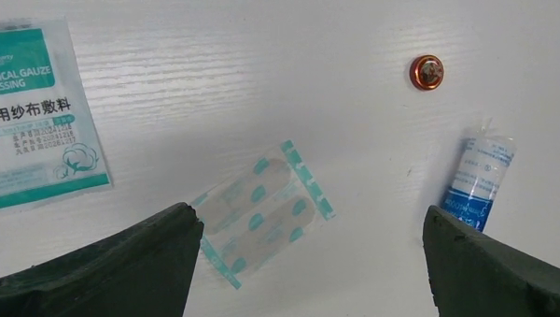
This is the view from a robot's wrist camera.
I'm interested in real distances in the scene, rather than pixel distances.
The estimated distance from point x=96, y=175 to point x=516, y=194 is 12.7 inches.
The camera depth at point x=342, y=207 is 11.4 inches.
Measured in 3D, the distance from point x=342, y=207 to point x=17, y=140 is 7.9 inches.
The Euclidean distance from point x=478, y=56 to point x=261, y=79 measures 6.9 inches.
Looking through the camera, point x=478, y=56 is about 12.1 inches away.
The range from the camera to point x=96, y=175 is 9.8 inches.
